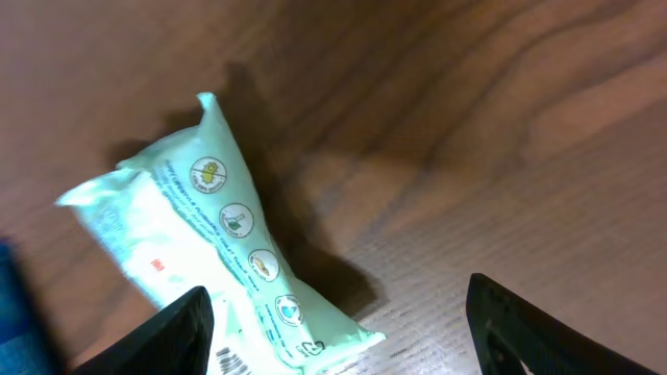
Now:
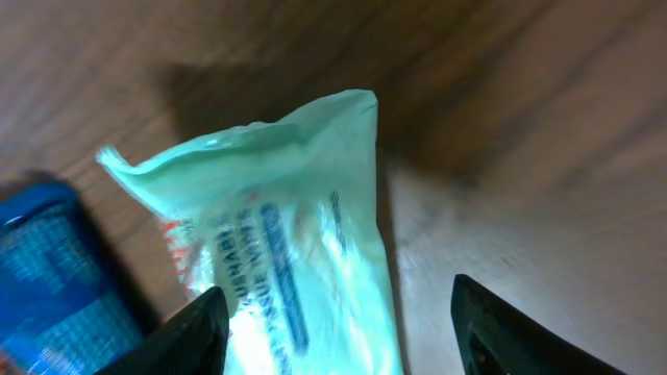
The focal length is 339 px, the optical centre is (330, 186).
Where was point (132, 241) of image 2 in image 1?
[56, 288]
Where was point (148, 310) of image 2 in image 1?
[64, 349]
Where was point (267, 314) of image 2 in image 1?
hidden
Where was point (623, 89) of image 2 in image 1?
[379, 173]
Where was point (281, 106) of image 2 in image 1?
hidden
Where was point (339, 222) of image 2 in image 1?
hidden
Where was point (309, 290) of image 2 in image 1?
hidden
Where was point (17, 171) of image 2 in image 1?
out of view
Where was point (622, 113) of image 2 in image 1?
[382, 187]
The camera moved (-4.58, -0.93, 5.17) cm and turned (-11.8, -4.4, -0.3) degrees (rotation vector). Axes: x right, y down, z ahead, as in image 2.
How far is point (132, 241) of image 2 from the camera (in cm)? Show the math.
In image 1: (56, 288)
Lens distortion: small
Corrected for the turn = (56, 288) rotated by (11.8, 4.4, 0.3) degrees = (105, 211)
Shift in y = 211 - 241 = -30 px
Pixels from centre = 211 - 186 = 25 px
Depth = (focal length * move down - pixels from centre * move ahead) / shift = (339 * (-0.93) - 25 * 5.17) / (-30) = (-315.27 - 129.25) / (-30) = -444.52 / (-30) = 14.8 cm
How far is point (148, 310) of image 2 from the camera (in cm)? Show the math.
In image 1: (64, 349)
Lens distortion: small
Corrected for the turn = (64, 349) rotated by (11.8, 4.4, 0.3) degrees = (119, 263)
Shift in y = 263 - 310 = -47 px
Pixels from centre = 263 - 186 = 77 px
Depth = (focal length * move down - pixels from centre * move ahead) / shift = (339 * (-0.93) - 77 * 5.17) / (-47) = (-315.27 - 398.09) / (-47) = -713.36 / (-47) = 15.2 cm
